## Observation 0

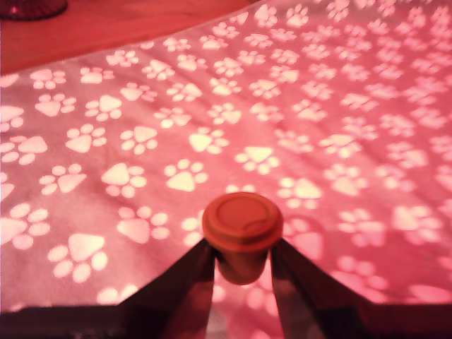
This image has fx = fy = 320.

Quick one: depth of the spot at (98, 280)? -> 0.182m.
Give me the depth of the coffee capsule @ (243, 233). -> 0.107m.
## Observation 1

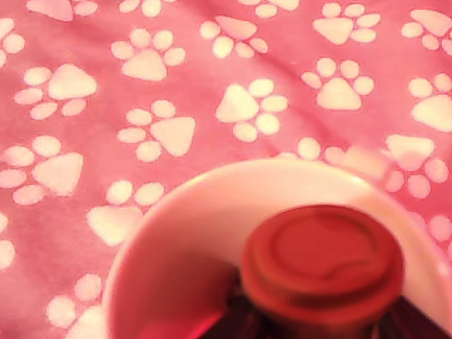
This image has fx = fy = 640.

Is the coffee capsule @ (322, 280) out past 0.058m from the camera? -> Yes.
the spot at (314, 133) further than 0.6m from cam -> No.
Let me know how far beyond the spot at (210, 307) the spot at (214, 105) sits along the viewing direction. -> 0.073m.
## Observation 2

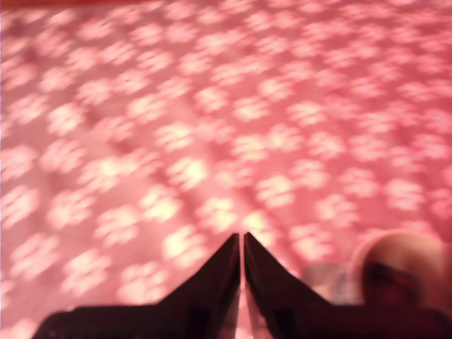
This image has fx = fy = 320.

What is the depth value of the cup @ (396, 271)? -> 0.239m.
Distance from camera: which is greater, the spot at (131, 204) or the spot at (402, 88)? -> The spot at (402, 88).
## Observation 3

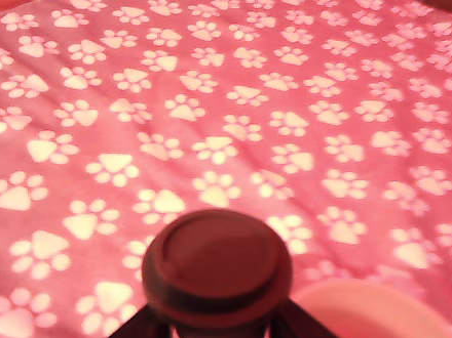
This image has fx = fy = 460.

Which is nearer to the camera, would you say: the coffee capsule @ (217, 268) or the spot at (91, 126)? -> The coffee capsule @ (217, 268).
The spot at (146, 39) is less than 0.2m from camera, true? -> No.
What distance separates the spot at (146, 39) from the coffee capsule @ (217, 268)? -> 0.375m.
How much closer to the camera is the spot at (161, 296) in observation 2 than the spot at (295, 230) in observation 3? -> 0.062m.
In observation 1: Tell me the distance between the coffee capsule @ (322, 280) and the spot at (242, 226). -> 0.081m.
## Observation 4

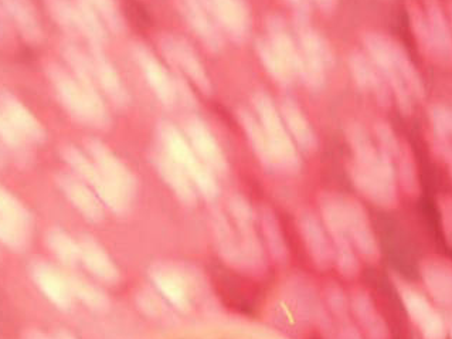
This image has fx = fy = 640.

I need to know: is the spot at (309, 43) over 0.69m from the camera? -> No.
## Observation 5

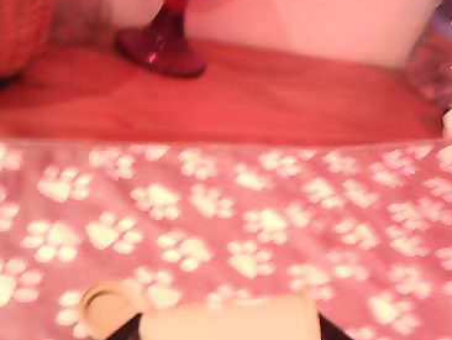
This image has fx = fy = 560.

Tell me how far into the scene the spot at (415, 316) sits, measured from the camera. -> 0.364m.
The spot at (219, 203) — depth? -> 0.388m.
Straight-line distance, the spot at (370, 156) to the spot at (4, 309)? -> 0.367m.
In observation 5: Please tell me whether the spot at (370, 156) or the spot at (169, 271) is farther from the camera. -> The spot at (370, 156).
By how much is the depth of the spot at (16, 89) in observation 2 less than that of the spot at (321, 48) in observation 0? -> 0.081m.
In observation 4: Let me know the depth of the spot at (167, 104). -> 0.293m.
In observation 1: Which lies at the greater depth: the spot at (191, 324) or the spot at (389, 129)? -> The spot at (389, 129).
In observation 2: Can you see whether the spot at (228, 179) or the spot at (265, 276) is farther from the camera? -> The spot at (228, 179).
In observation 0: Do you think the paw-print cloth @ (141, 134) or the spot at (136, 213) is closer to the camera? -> The spot at (136, 213).
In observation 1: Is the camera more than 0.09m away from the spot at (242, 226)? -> Yes.
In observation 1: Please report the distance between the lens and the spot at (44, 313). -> 0.230m.
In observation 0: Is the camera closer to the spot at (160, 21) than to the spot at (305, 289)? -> No.
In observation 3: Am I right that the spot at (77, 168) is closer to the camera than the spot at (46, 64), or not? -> Yes.
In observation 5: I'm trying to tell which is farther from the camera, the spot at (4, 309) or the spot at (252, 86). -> The spot at (252, 86).
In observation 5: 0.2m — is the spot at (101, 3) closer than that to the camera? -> No.
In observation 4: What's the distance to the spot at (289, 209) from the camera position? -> 0.283m.
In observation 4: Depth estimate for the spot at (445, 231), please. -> 0.289m.
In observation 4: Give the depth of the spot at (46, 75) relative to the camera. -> 0.290m.
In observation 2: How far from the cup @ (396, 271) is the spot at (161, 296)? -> 0.177m.
